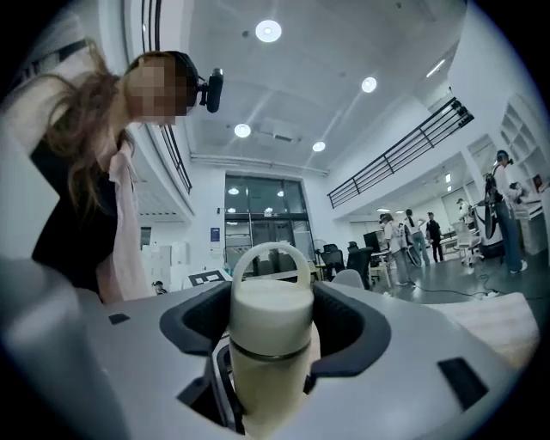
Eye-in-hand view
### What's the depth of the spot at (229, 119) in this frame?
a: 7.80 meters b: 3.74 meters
b

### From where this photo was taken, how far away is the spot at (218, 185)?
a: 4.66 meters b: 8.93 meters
a

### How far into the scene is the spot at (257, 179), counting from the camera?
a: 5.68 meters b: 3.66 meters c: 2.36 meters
a

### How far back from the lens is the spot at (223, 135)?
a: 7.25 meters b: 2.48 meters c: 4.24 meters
c

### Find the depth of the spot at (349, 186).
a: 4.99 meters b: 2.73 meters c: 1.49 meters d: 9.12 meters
a

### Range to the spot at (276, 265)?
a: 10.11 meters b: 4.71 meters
b

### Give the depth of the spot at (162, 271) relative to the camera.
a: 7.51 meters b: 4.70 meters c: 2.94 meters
c

